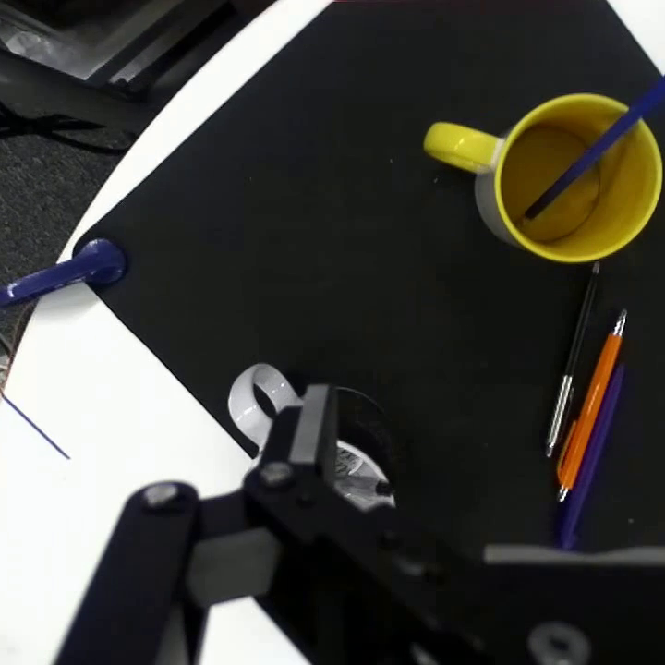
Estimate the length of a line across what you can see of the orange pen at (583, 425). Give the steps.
Physical size ~ 13.7 cm
Edges: (558, 496), (624, 309)
Apparent size = sqrt((624 - 558)**2 + (496 - 309)**2) = 198 px
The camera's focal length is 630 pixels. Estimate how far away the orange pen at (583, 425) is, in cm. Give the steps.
Distance = focal length * physical size / apparent size = 630 * 13.7 / 198 = 43.6 cm
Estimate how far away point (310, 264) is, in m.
0.423
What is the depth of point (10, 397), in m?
0.453
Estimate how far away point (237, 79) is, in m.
0.404
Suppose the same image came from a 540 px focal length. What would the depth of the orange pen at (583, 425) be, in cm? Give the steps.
Distance = focal length * physical size / apparent size = 540 * 13.7 / 198 = 37.4 cm
